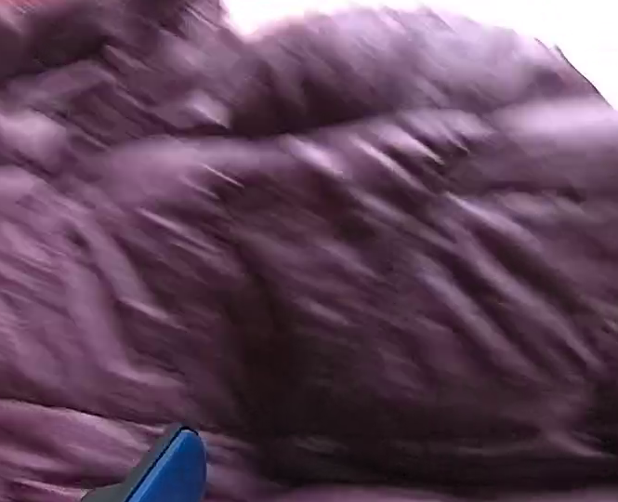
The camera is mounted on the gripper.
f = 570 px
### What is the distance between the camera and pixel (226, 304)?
12.6 cm

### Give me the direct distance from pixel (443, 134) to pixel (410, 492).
7.6 cm

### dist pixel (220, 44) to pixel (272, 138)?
5.0 cm

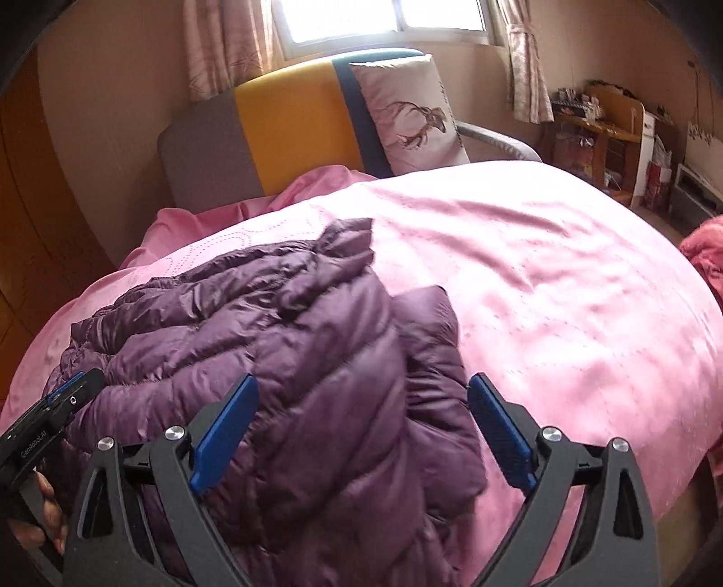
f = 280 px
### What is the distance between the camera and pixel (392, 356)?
15.5 cm

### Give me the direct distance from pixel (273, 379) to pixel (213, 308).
11.3 cm

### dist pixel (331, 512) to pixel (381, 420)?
5.4 cm

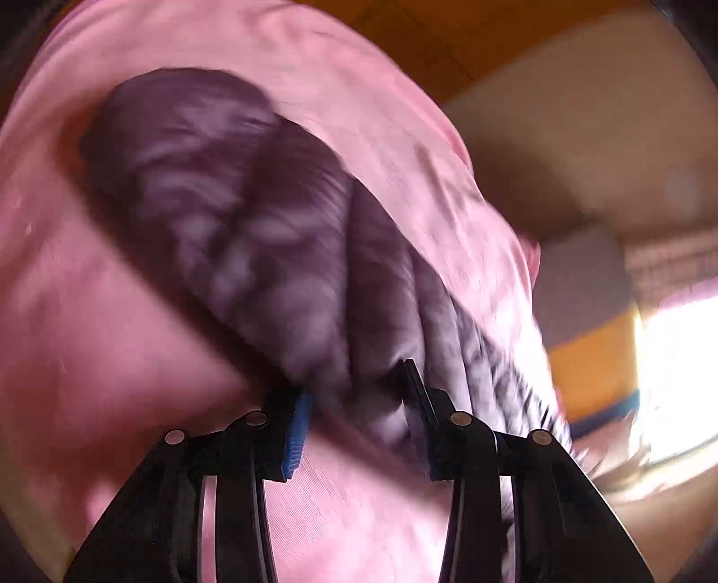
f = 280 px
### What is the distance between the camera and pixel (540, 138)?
95.0 cm

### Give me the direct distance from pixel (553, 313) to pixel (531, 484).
108.3 cm

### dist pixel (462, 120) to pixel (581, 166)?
65.9 cm

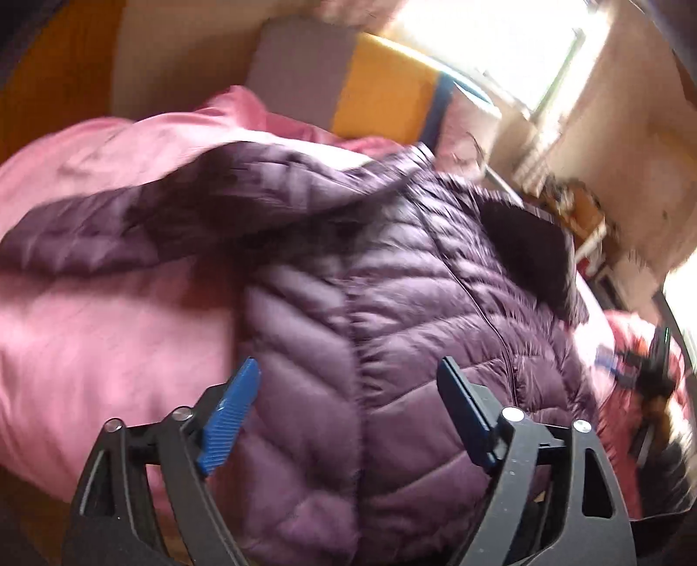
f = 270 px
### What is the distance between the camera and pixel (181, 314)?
19.7 cm

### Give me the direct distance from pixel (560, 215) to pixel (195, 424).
225.2 cm

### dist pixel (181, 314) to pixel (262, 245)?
9.8 cm

